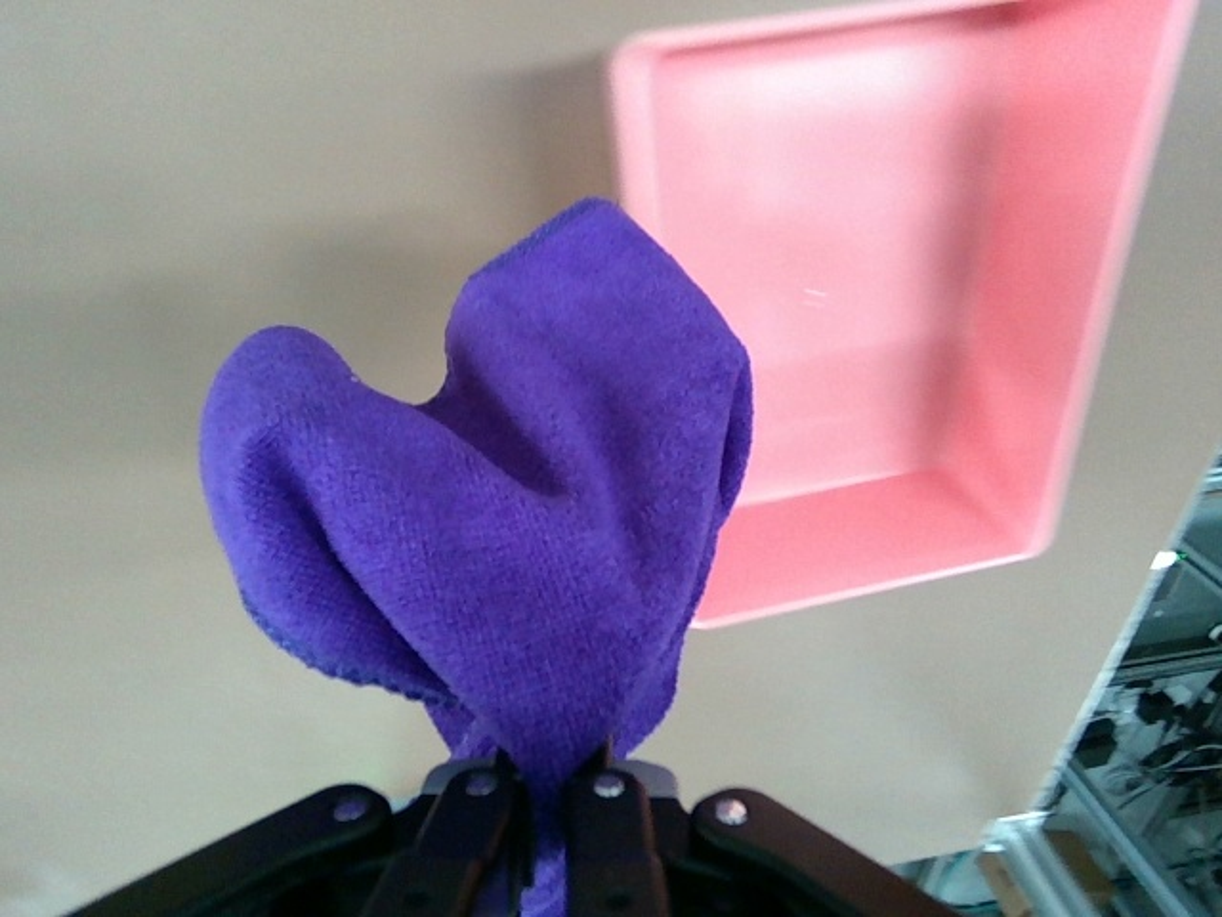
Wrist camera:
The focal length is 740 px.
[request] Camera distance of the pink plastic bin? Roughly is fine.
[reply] about 45 centimeters
